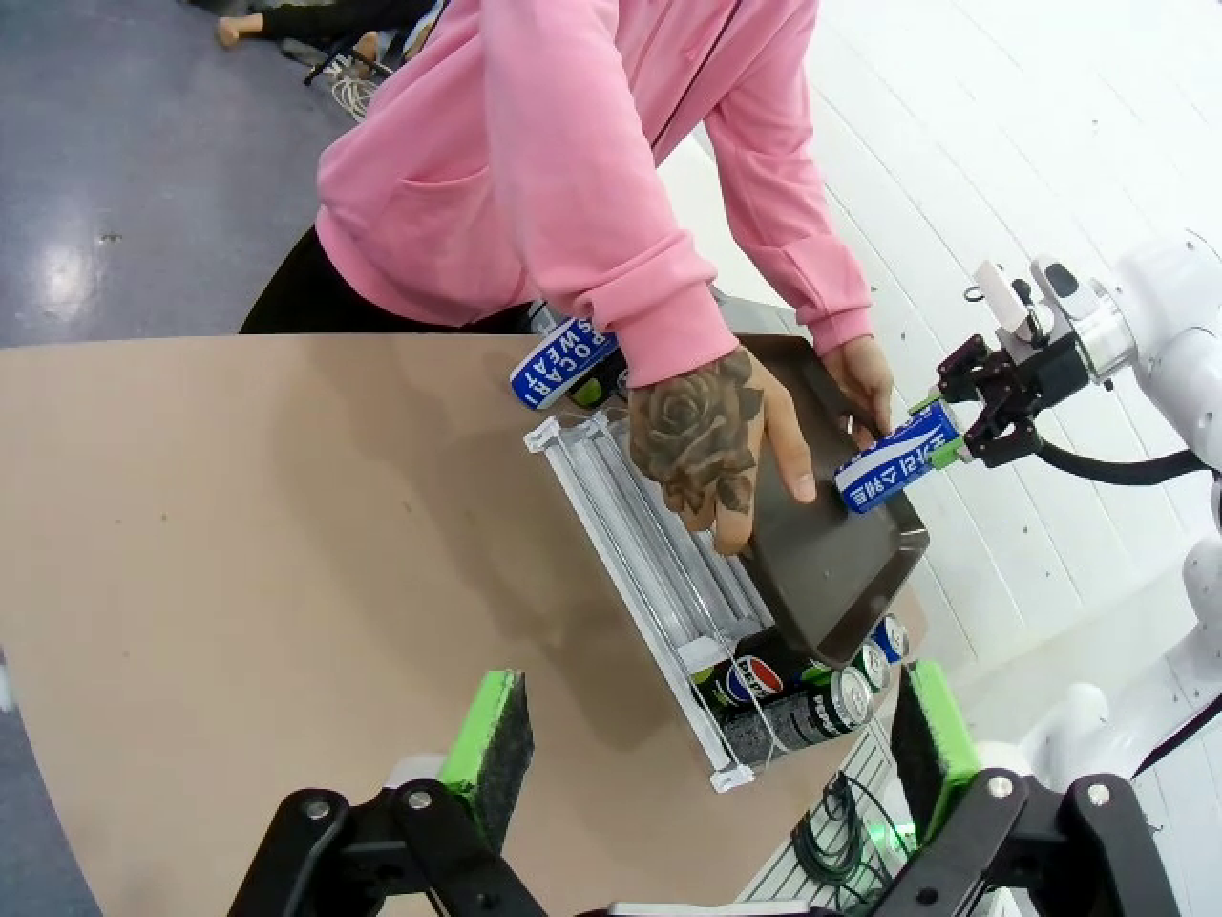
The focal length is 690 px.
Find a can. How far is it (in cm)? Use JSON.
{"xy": [894, 459], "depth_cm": 61.5}
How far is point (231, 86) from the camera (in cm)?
184.2
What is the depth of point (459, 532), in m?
0.539
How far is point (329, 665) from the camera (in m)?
0.408
